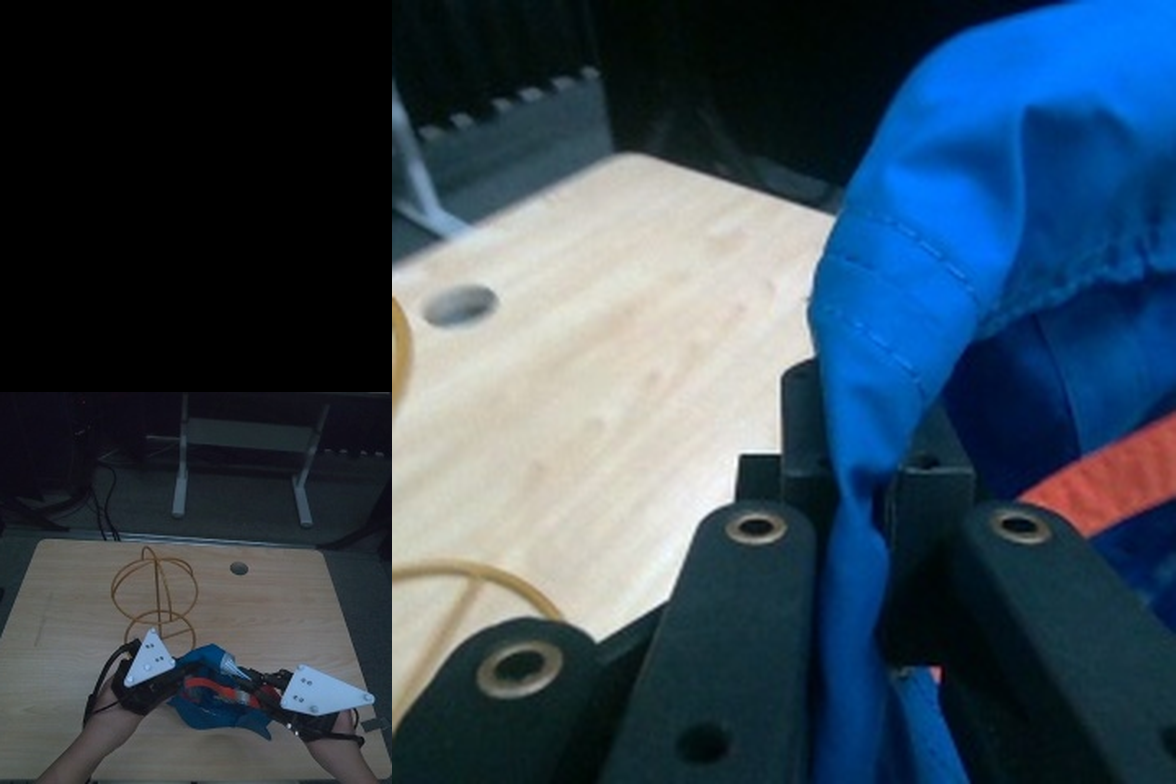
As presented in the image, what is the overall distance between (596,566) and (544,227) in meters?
0.339

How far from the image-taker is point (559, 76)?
237.3 centimetres

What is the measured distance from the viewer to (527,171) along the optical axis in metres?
2.032

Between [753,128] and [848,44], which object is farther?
[753,128]

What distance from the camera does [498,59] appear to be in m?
2.167

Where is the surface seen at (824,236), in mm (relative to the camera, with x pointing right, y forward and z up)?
(32, 552, 121)

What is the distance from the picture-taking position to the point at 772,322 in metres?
0.473

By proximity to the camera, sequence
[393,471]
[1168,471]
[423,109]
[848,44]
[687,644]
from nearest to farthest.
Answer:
[687,644], [1168,471], [393,471], [848,44], [423,109]

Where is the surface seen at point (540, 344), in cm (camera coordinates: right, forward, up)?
(-15.9, 46.1, 3.1)

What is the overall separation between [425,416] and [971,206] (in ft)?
1.322

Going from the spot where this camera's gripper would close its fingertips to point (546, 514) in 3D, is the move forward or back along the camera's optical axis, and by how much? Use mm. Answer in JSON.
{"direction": "forward", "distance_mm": 246}

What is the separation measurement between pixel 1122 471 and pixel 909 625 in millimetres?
48

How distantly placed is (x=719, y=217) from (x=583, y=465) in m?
0.273

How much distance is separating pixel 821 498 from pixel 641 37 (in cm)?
157.1

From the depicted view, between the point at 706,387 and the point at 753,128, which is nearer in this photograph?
the point at 706,387

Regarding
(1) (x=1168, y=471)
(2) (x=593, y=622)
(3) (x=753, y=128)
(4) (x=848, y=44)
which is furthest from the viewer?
(3) (x=753, y=128)

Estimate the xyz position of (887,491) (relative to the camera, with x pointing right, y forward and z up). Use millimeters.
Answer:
(11, 78, -11)

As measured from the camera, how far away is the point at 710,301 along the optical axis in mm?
491

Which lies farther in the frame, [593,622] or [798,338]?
[798,338]

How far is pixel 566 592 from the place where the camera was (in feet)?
1.063

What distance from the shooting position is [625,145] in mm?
1617

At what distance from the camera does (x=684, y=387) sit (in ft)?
1.402

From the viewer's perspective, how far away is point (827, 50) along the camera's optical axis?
142.4 cm

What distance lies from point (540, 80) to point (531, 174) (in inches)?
20.26

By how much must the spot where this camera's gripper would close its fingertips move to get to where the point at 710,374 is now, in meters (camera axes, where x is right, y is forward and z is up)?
(-0.055, 0.323, 0.017)

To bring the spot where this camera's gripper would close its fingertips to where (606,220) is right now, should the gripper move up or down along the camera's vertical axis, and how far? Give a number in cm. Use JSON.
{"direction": "up", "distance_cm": 14.7}

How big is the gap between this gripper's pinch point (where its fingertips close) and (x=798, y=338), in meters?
0.350
